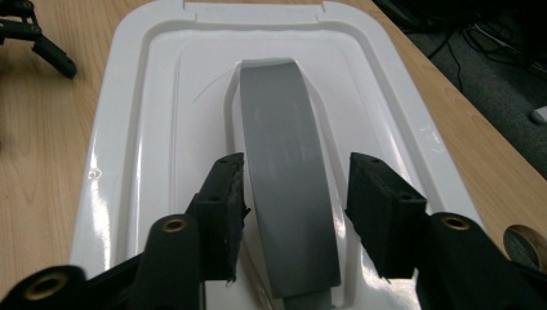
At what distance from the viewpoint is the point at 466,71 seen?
139.3 cm

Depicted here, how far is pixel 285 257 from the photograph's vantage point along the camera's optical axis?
0.094m

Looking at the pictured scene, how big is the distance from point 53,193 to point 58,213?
20 millimetres

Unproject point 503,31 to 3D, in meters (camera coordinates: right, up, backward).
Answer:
(1.306, 0.703, -1.571)

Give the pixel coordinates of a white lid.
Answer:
(149, 97)

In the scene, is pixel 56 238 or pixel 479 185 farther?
pixel 479 185

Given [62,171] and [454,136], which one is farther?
[454,136]

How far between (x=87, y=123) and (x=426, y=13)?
166.1 cm

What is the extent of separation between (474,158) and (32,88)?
1.569 ft

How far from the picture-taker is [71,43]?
1.053ft

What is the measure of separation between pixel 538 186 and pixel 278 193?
35.2 centimetres

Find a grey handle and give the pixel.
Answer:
(284,149)

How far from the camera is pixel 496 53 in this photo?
1.484 metres

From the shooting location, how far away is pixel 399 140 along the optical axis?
0.863 feet

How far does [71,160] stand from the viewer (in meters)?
0.255

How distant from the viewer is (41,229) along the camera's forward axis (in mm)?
225

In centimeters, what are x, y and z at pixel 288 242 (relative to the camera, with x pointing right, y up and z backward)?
(0.5, -2.9, -9.5)

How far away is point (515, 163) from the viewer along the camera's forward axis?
0.315 m

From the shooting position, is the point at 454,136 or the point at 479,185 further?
the point at 454,136
